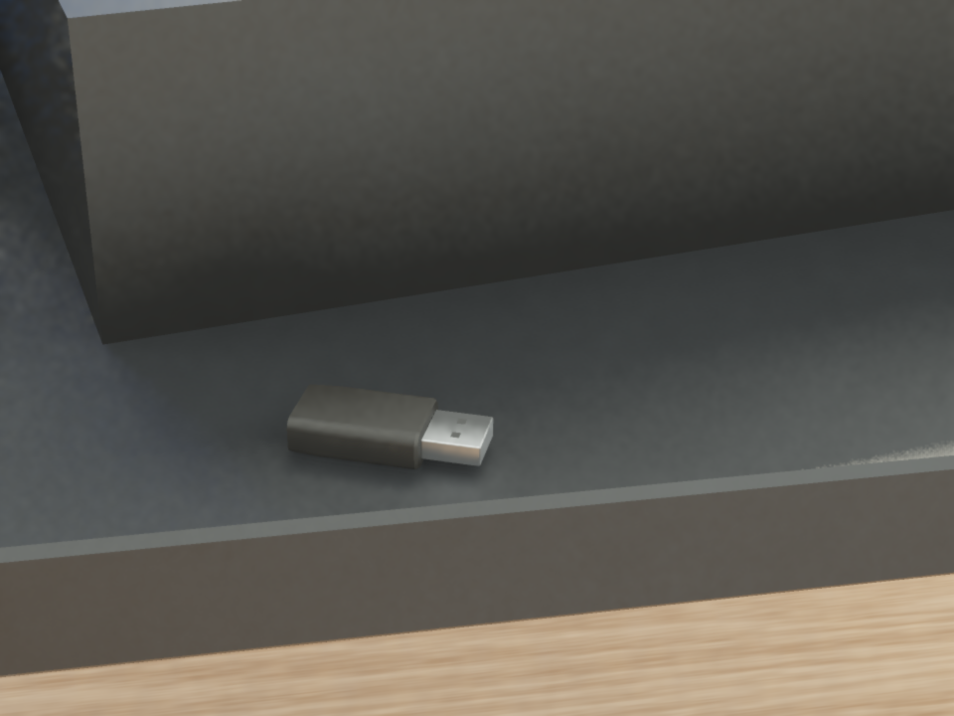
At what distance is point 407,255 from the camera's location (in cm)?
41.3

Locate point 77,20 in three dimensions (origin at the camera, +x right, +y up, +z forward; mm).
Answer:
(-81, 68, 360)

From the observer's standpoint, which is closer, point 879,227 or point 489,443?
point 489,443

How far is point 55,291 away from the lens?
41.8cm

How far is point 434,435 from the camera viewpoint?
1.156ft

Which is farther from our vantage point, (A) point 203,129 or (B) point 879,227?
(B) point 879,227

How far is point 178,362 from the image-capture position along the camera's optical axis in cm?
39.0

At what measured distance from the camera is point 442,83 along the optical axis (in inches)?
15.55

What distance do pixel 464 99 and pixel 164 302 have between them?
81mm

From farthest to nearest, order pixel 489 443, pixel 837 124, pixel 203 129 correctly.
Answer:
pixel 837 124 > pixel 203 129 > pixel 489 443

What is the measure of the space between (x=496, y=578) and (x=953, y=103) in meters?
0.18

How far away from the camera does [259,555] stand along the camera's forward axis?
1.110 ft

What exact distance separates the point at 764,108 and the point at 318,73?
4.40 inches

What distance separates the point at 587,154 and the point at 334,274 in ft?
0.21

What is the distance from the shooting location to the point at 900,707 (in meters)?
1.42

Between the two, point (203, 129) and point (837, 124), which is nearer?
point (203, 129)

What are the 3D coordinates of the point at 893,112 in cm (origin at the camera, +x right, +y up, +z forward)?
(10.3, 6.0, 44.1)

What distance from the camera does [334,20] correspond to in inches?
14.94

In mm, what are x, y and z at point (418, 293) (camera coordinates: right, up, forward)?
(-14, 15, 419)

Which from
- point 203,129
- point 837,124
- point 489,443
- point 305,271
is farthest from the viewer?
point 837,124

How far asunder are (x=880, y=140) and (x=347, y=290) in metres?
0.14

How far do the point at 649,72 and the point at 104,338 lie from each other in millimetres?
138

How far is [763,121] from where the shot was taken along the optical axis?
0.43 meters
